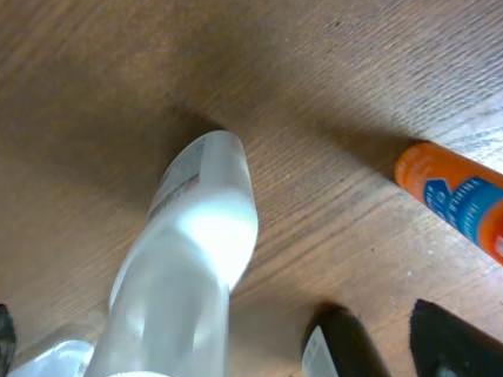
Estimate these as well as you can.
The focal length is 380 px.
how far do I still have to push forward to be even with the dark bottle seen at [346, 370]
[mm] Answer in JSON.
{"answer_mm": 62}

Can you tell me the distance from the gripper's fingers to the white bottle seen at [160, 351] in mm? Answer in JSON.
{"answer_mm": 15}

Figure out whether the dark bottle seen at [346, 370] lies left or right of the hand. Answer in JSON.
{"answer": "right"}

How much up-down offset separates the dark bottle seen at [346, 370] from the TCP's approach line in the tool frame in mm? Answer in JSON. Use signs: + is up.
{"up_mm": -90}

